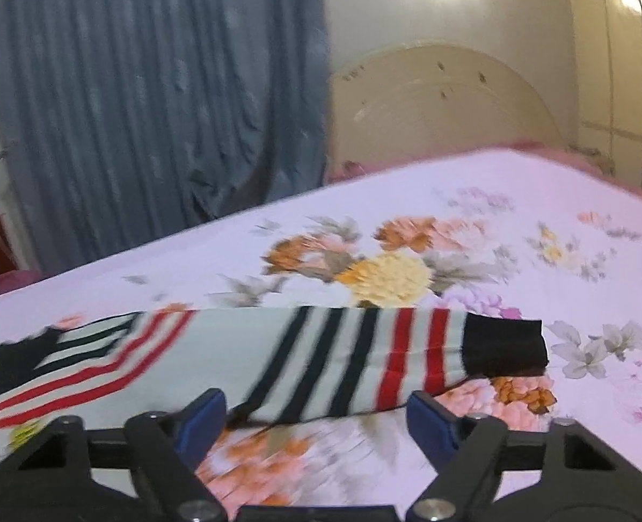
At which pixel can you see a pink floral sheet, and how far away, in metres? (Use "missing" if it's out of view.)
595,282, 0.4 meters
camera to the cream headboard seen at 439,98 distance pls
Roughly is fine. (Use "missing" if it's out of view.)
1.9 meters
